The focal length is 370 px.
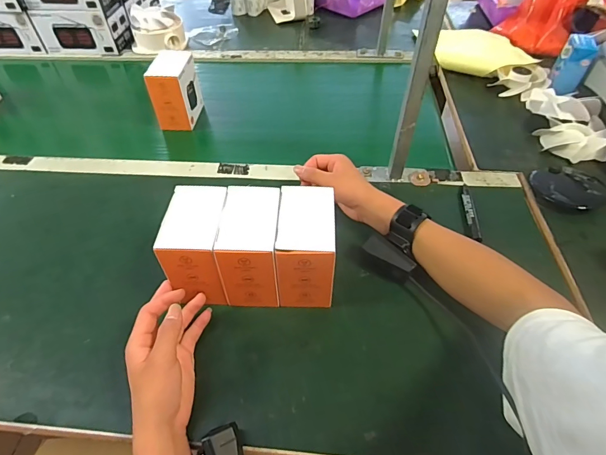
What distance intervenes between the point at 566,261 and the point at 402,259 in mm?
231

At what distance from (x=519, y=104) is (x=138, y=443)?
84.2cm

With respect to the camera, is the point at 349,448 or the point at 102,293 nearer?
the point at 349,448

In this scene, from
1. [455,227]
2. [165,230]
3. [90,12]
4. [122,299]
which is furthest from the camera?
[90,12]

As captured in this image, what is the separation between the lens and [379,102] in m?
0.925

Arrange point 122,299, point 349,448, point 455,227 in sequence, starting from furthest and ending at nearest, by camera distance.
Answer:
point 455,227 → point 122,299 → point 349,448

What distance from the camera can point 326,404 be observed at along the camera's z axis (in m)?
0.382

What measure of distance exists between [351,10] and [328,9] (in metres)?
0.069

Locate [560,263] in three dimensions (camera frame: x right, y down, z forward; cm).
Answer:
(34.2, 4.9, 50.6)

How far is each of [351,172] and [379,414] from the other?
0.301 metres

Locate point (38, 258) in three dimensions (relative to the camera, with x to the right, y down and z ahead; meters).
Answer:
(-0.373, 0.044, 0.506)

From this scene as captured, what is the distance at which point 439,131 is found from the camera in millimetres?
740

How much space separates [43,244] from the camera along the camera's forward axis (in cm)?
52.3

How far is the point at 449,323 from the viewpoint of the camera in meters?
0.431

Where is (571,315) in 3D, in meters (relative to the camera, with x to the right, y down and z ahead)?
(0.247, 0.082, 0.350)

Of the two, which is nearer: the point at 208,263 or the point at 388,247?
the point at 208,263

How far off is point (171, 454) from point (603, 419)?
322 millimetres

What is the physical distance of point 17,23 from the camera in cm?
86.1

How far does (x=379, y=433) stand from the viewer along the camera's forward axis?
0.367 meters

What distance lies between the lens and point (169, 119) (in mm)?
698

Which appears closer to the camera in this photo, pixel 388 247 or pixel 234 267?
pixel 234 267

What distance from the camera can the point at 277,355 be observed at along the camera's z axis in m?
0.415

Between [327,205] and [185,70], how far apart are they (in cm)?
42.9
